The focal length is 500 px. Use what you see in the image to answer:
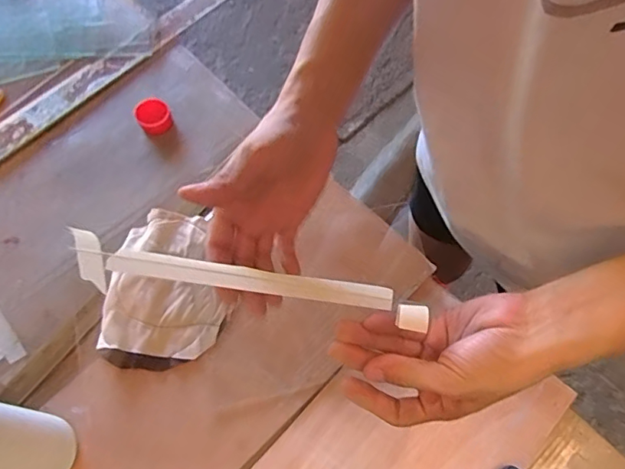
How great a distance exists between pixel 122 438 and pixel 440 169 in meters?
0.398

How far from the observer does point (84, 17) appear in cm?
73.5

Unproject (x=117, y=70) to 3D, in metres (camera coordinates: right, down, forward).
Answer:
(-0.248, -0.207, 0.703)

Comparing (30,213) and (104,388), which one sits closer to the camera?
(104,388)

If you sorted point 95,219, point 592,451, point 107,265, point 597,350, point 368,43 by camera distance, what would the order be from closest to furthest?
point 597,350 < point 107,265 < point 368,43 < point 592,451 < point 95,219

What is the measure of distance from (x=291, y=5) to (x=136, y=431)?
1.695m

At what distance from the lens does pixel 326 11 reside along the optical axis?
391 mm

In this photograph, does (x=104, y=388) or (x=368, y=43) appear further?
(x=104, y=388)

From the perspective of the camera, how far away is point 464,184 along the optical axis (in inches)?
17.68

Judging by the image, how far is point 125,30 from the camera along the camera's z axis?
72.6 cm

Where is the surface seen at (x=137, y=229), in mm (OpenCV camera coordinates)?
(-193, -2, 585)

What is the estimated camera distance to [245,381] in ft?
1.637

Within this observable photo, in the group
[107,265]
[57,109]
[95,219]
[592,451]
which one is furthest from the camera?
[57,109]

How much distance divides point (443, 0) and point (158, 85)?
467mm

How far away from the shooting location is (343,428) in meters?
0.475

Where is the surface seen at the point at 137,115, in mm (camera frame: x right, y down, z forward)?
(-209, -141, 652)

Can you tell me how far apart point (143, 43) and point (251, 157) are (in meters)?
0.459

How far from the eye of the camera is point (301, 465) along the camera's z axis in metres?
0.461

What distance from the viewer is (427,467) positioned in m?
0.453

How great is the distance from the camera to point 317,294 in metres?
0.336

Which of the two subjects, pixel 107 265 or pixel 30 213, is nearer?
pixel 107 265

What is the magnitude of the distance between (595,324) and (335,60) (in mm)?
257

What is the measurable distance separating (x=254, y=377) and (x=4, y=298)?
0.285m
